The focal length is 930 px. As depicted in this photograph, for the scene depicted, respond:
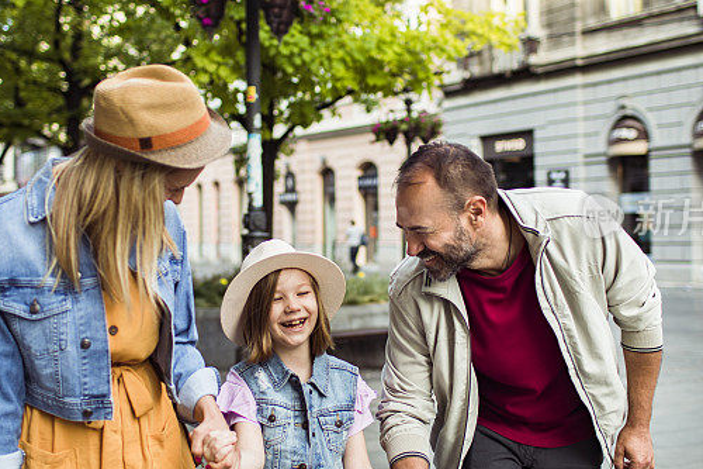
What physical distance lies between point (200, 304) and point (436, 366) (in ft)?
25.0

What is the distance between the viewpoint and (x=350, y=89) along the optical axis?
45.0ft

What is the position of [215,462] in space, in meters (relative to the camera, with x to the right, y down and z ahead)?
(-0.34, 0.58, 2.35)

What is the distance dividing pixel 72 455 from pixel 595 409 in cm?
158

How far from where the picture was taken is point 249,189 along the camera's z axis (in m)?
8.47

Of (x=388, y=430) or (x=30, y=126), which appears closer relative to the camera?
(x=388, y=430)

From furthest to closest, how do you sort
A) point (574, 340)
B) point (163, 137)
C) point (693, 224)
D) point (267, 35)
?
1. point (693, 224)
2. point (267, 35)
3. point (574, 340)
4. point (163, 137)

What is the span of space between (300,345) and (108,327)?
82 centimetres

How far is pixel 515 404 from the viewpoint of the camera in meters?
3.01

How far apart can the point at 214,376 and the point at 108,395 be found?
14.3 inches

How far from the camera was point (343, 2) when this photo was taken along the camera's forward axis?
38.4 feet

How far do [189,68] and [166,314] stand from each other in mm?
11357

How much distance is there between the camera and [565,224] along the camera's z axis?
9.56 ft

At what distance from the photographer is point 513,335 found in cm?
297

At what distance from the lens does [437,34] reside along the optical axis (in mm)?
15159

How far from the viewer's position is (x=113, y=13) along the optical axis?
17655 mm

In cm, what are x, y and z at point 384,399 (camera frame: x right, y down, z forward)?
(11, 54, 304)

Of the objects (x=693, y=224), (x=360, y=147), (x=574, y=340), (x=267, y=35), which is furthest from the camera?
(x=360, y=147)

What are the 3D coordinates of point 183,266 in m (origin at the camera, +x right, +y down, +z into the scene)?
(-0.45, 0.09, 2.50)

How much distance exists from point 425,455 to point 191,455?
77 centimetres

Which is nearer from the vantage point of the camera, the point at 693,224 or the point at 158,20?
the point at 158,20

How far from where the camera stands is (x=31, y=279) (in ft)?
7.09

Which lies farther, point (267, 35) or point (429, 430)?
point (267, 35)
